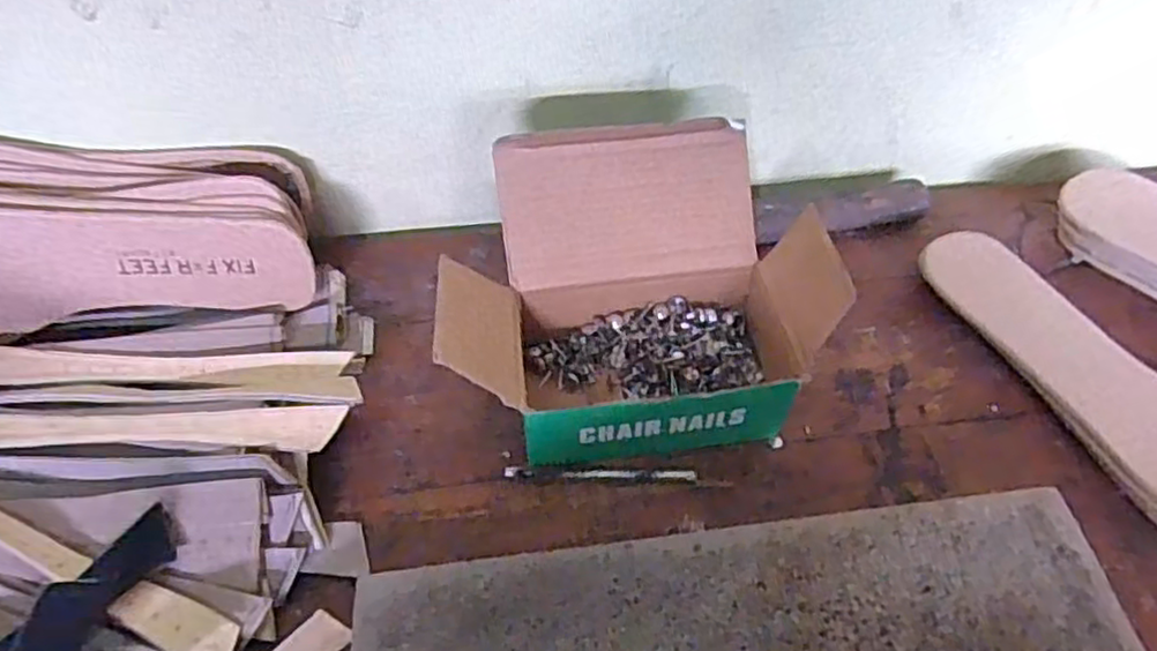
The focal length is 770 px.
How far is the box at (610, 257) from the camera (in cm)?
35.4
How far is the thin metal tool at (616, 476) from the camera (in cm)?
34.9
